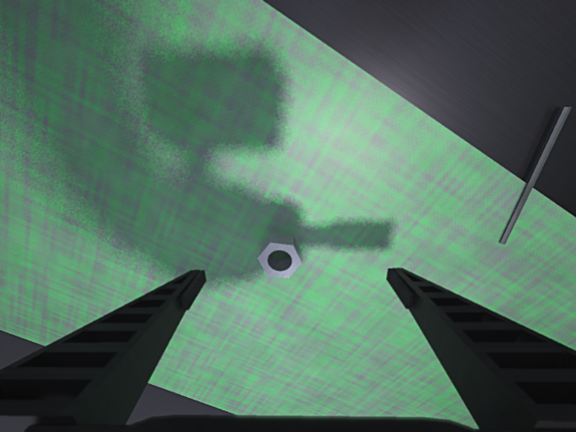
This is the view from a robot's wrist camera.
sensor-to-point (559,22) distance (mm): 99
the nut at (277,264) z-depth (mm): 147
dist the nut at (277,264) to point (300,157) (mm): 75
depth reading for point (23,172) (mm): 136
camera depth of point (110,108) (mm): 119
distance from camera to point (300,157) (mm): 125
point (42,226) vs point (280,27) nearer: point (280,27)
